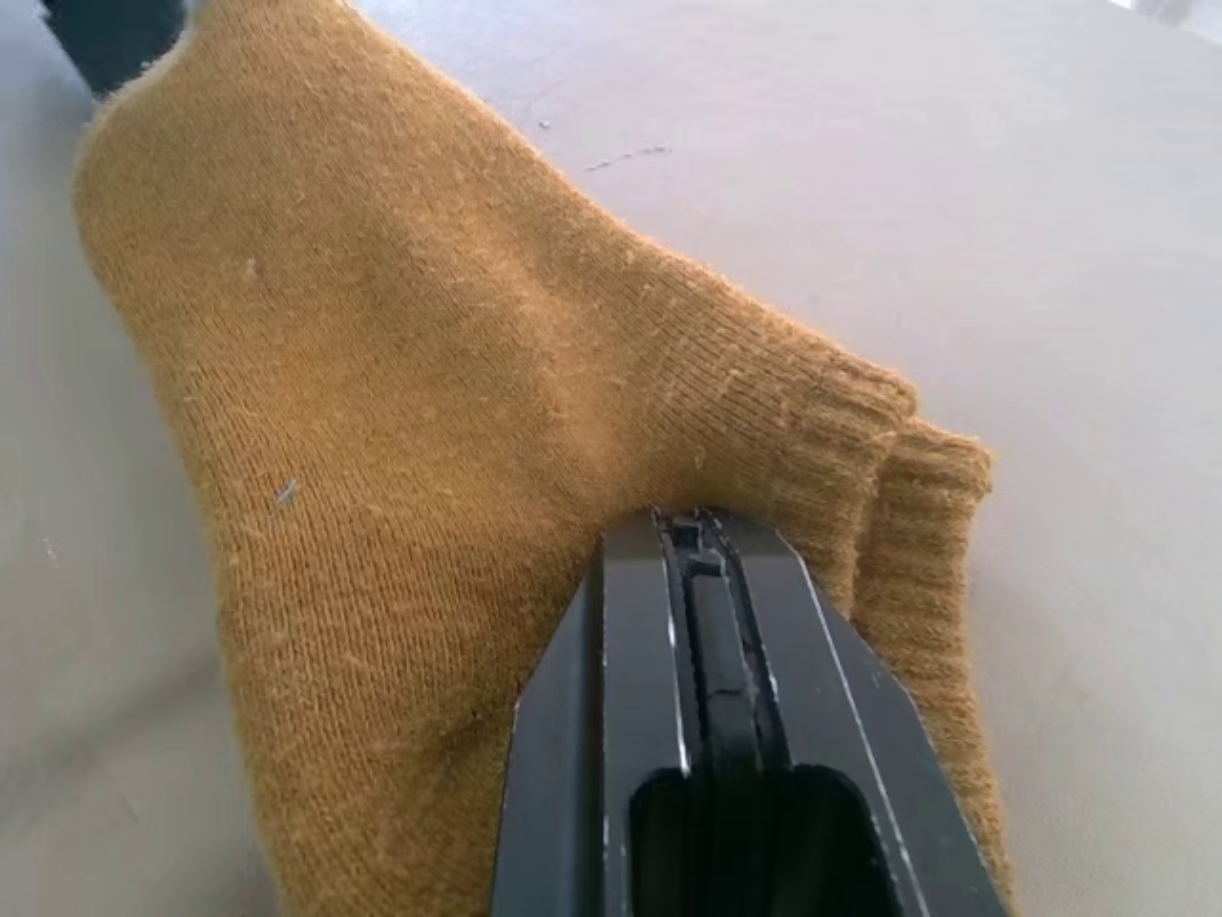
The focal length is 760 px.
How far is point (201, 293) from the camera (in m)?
0.113
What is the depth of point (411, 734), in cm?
8.0
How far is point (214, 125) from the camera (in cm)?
12.2
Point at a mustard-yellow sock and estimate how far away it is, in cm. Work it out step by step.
Location: (426, 367)
Edge pixels: (190, 471), (912, 402)
Size in the image = √((912 − 190)² + (471 − 402)²) = 725 px
Actual size ≈ 9.2 cm
Distance from the camera = focal length × actual size / size in the image = 760 × 9.2 / 725 = 9.6 cm
